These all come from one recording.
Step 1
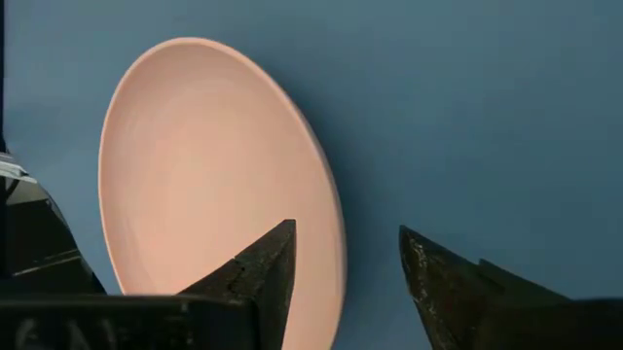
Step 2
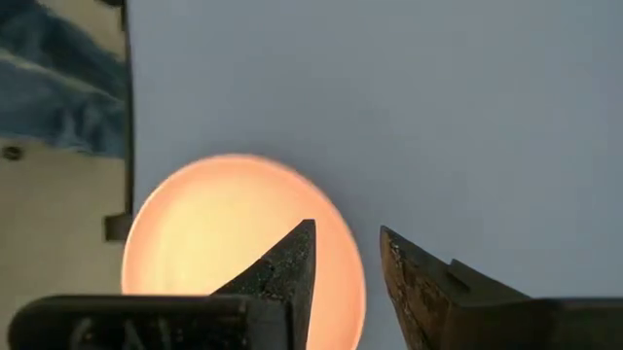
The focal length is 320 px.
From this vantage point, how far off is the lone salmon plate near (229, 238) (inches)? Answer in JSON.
{"answer_in": 10.1}
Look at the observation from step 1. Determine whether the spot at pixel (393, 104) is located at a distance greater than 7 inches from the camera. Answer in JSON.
{"answer": false}
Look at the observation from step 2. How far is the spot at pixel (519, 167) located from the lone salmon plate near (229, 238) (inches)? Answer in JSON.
{"answer_in": 8.6}
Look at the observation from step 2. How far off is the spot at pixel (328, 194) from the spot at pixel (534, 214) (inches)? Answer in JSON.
{"answer_in": 5.5}
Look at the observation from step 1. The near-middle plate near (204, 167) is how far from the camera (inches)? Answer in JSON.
{"answer_in": 7.2}
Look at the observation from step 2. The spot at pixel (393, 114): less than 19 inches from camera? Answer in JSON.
{"answer": true}
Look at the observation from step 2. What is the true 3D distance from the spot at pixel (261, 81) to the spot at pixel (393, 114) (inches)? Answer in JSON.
{"answer_in": 4.2}
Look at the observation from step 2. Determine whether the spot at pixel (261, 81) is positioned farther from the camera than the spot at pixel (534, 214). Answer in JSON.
{"answer": true}
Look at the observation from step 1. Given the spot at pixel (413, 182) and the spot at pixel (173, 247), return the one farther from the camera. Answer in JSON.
{"answer": "spot at pixel (173, 247)"}
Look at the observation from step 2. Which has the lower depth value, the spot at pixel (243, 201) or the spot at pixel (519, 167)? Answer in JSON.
{"answer": "spot at pixel (519, 167)"}
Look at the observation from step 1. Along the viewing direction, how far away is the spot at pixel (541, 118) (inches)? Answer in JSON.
{"answer_in": 3.8}
